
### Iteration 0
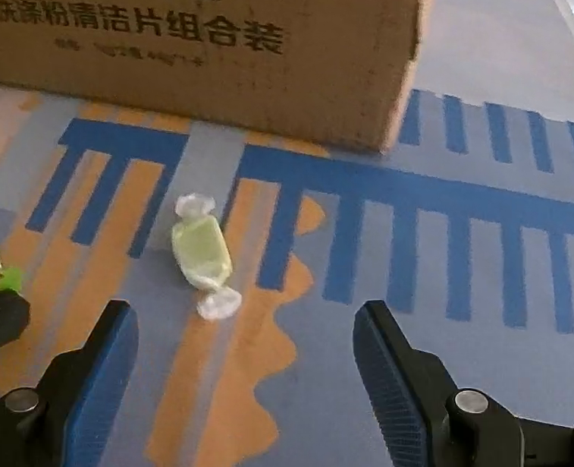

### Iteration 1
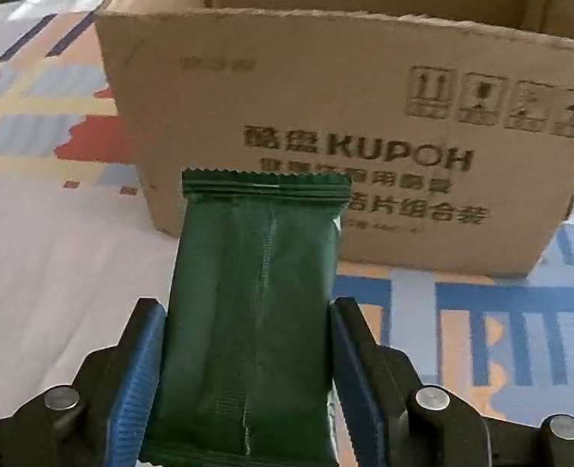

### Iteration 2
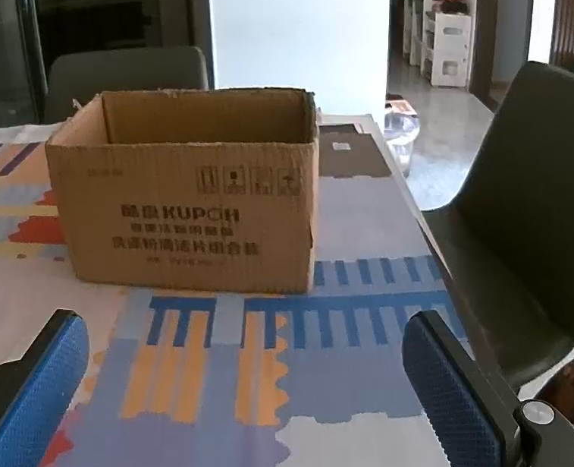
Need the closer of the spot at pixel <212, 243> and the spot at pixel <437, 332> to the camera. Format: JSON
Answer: {"value": "spot at pixel <437, 332>"}
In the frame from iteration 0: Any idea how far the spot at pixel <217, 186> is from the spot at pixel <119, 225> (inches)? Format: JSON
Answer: {"value_in": 1.6}
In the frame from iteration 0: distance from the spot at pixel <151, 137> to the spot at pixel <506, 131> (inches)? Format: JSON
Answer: {"value_in": 6.6}
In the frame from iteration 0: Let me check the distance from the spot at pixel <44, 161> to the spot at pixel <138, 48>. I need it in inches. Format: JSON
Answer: {"value_in": 2.7}
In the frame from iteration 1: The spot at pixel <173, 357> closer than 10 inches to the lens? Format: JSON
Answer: {"value": true}
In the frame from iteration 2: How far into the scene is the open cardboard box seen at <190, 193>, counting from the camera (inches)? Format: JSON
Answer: {"value_in": 14.5}
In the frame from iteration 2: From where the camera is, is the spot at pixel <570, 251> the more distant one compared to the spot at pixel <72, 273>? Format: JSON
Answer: {"value": true}
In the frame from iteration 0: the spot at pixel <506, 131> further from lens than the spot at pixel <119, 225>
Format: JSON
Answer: {"value": true}
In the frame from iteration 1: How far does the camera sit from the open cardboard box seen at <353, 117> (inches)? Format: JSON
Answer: {"value_in": 7.3}
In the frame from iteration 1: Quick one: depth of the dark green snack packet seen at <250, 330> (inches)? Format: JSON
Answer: {"value_in": 4.5}
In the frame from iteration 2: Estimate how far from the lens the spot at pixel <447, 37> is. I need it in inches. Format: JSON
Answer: {"value_in": 129.7}
